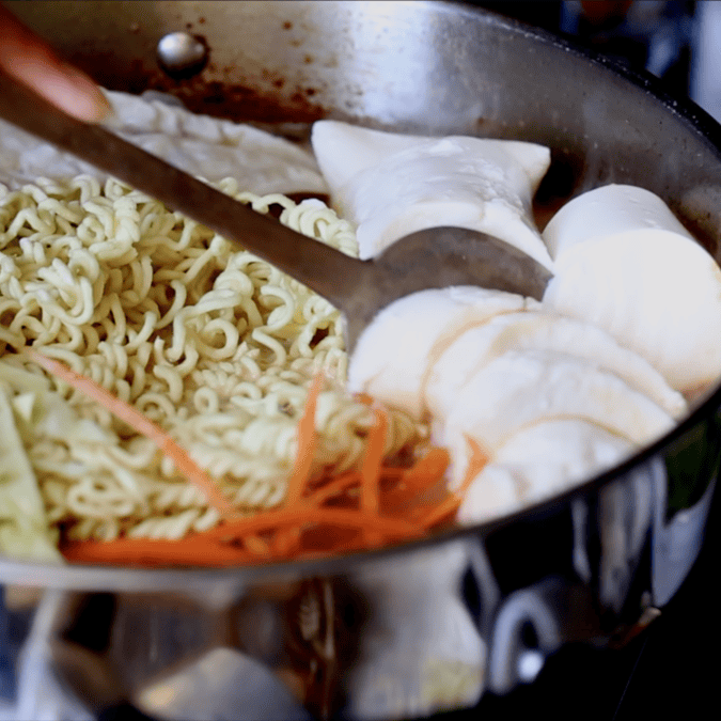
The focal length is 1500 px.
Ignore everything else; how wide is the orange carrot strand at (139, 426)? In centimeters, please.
0.3

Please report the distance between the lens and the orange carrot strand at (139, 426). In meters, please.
0.314

